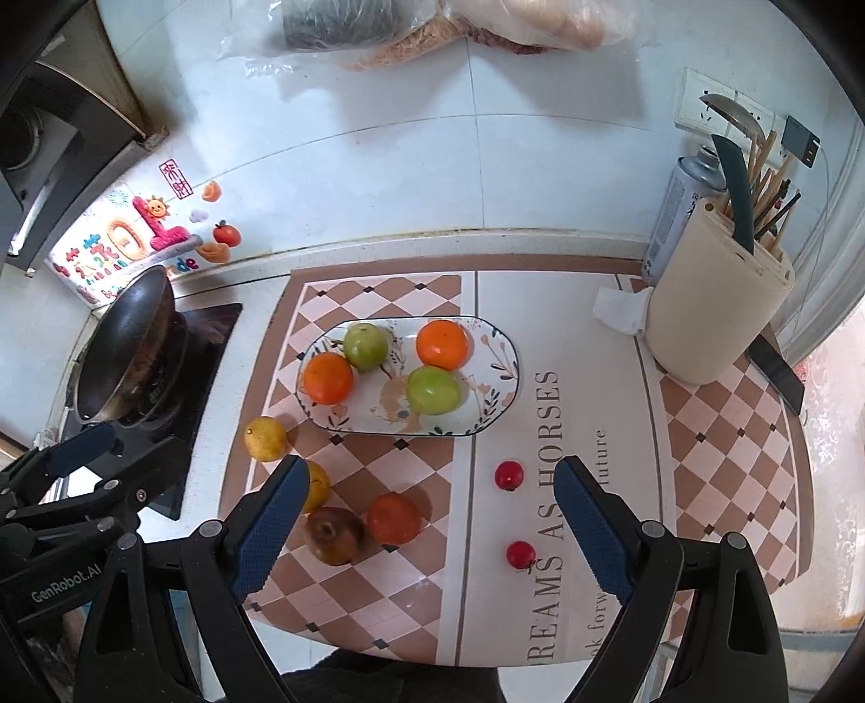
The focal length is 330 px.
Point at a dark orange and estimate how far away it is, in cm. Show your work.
Pixel: (443, 343)
Edges: (417, 337), (468, 350)
Span in pixels = sqrt((468 - 417)^2 + (350 - 337)^2) = 53 px
Real span ≈ 6.0 cm
Depth = focal length * real span / span in pixels = 330 * 6.0 / 53 = 37.4 cm
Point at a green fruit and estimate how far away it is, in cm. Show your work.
Pixel: (433, 391)
Edges: (407, 390), (460, 390)
Span in pixels = 460 - 407 = 53 px
Real span ≈ 5.6 cm
Depth = focal length * real span / span in pixels = 330 * 5.6 / 53 = 34.9 cm
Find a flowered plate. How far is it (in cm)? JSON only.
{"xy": [377, 406], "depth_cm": 40.1}
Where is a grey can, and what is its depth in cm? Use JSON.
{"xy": [689, 181], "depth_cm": 26.4}
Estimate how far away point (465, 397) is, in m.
0.389
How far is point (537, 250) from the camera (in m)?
0.485
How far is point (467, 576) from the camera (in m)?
0.298
